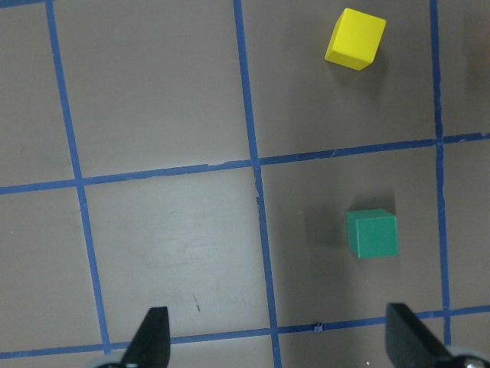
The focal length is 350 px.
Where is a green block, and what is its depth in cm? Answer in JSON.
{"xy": [371, 228], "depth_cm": 42.3}
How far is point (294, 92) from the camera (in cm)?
45.5
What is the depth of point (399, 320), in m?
0.131
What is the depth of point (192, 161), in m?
0.468
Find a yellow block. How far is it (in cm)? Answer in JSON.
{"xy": [357, 31], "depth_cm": 39.9}
